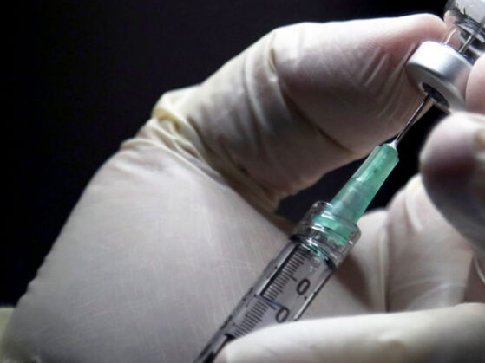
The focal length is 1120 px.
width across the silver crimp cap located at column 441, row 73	0.5 inches
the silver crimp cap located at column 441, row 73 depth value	7.3 inches
